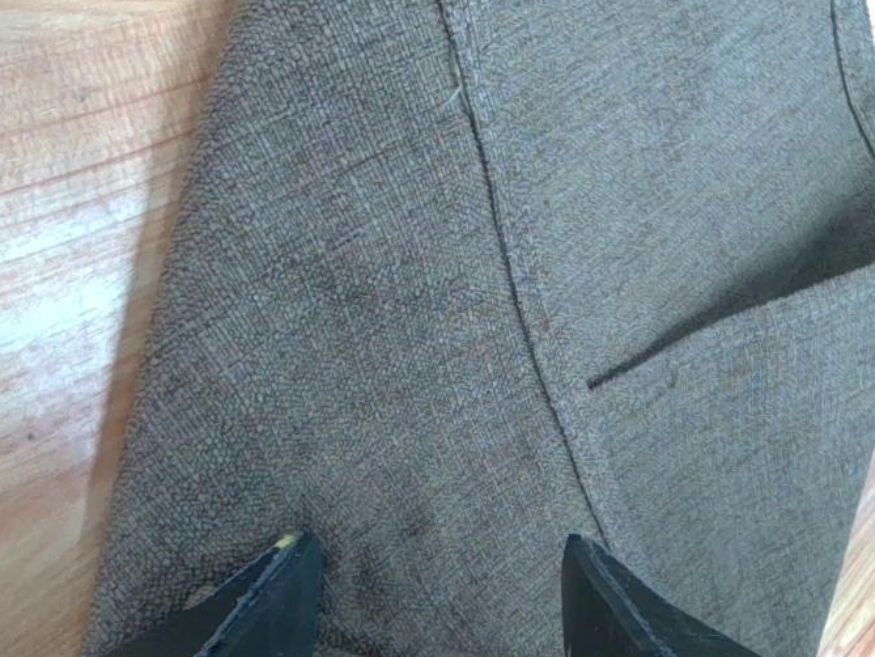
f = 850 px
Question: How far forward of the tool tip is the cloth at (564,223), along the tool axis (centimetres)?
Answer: 7.6 centimetres.

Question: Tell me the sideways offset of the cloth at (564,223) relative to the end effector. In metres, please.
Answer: Right: 0.027 metres.

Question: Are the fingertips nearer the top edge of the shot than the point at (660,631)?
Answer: Yes.

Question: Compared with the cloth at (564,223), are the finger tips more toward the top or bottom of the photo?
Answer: Bottom.

